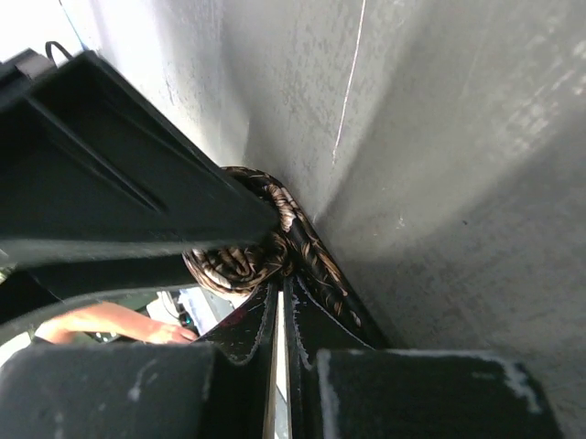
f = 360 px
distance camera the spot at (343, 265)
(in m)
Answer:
0.114 metres.
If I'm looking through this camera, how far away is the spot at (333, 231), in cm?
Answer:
11.1 centimetres.
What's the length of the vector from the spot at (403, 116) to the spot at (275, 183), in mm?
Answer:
66 millimetres.
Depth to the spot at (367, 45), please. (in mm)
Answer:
69 millimetres.
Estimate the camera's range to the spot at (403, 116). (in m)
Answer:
0.069 metres.
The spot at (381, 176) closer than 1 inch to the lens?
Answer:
No.
